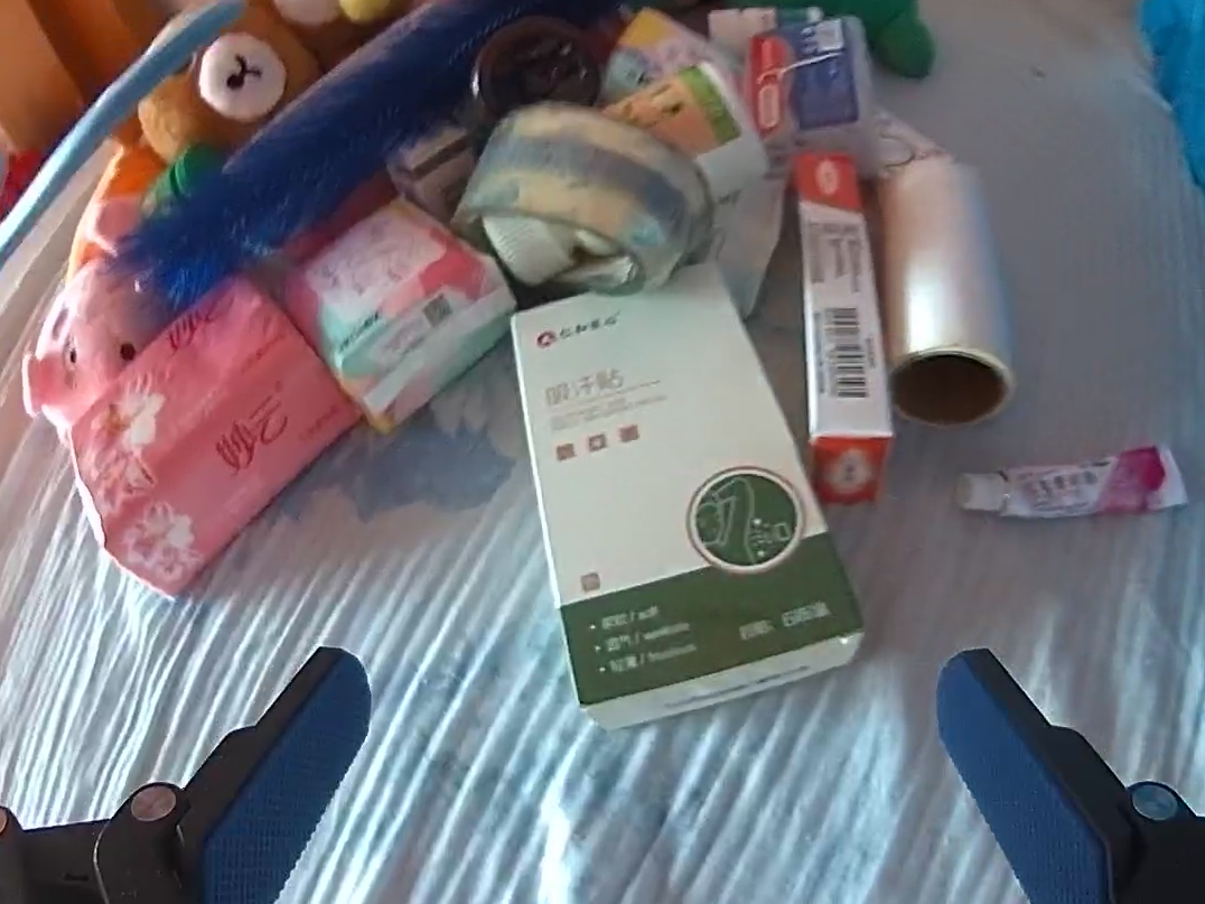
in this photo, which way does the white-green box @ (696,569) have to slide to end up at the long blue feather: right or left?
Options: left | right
left
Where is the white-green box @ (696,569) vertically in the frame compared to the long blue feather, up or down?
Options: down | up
down
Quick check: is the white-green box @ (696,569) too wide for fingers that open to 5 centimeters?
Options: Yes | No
Yes
